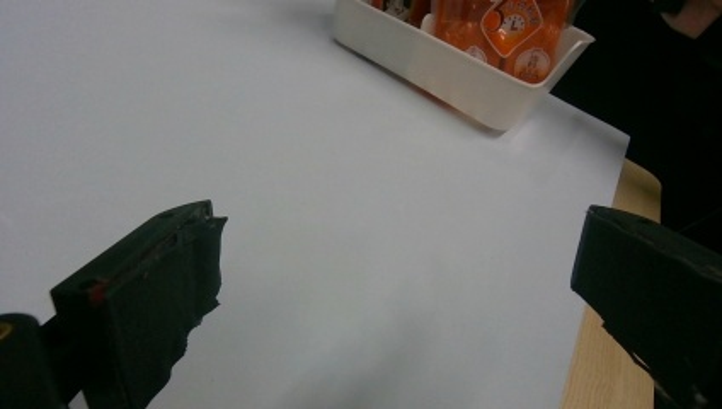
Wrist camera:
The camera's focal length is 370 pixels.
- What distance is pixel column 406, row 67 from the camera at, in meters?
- 0.352 m.
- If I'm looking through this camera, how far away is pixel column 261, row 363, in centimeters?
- 13.9 cm.
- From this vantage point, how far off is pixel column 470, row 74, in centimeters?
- 31.6 cm.
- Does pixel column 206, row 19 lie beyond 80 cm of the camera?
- No.
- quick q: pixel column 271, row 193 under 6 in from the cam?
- No.
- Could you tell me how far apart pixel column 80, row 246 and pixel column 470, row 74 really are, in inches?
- 11.7 in.
